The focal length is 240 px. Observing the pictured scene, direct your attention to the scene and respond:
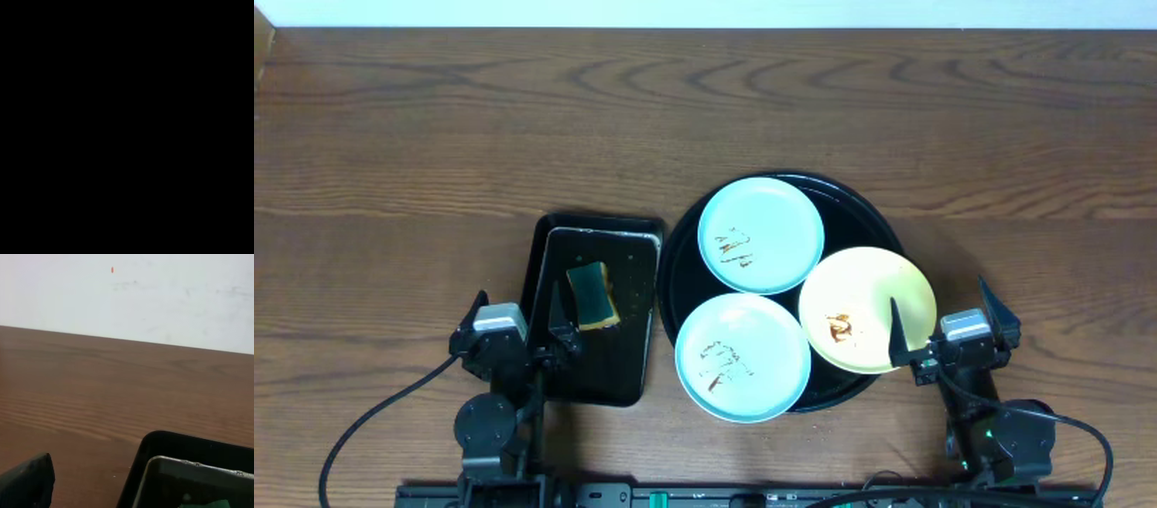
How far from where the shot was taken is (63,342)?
0.621 meters

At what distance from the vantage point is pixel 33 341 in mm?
626

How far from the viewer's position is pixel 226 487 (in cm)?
26.0

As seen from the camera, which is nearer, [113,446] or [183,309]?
[113,446]

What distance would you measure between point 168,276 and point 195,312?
9.8 centimetres

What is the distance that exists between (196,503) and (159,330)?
16.38 inches

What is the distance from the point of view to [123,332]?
1.997 feet

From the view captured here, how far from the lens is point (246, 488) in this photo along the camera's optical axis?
0.258 meters

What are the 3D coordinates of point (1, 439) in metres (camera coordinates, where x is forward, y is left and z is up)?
(0.343, 0.164, -0.078)

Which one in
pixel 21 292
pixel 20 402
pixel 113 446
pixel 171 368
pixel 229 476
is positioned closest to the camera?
pixel 229 476

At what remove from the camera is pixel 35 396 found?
0.428 m

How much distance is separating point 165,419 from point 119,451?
0.296 ft

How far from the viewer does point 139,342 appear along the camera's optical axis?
612 millimetres

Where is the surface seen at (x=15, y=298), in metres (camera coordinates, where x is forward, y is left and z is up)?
(0.649, 0.278, 0.209)

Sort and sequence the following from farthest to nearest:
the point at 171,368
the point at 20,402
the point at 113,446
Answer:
the point at 171,368, the point at 20,402, the point at 113,446

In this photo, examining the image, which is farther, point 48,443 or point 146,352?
point 146,352

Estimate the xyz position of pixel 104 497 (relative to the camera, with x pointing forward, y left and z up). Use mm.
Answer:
(265, 24, -126)

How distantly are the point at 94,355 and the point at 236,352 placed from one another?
1.098 feet

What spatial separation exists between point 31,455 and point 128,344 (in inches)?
14.31

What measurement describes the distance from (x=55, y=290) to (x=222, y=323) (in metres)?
0.405

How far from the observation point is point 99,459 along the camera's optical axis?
1.012ft

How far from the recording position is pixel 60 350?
0.576 metres

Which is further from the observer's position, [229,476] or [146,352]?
[146,352]
